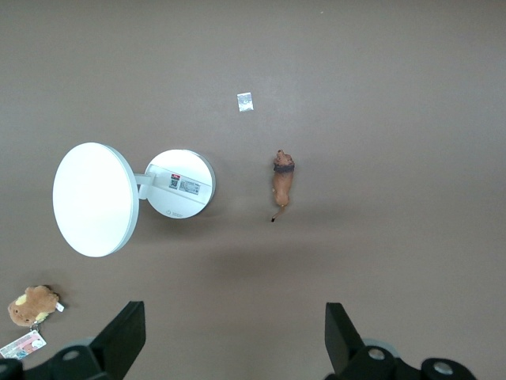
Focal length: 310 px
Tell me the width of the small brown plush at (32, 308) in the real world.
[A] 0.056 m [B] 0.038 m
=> [A] 0.056 m
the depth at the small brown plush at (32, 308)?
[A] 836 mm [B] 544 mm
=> [B] 544 mm
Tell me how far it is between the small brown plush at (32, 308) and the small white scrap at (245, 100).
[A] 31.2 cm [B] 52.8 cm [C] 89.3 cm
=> [B] 52.8 cm
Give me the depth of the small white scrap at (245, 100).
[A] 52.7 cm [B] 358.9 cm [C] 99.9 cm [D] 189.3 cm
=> [A] 52.7 cm
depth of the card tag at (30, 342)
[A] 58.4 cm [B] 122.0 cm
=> [A] 58.4 cm
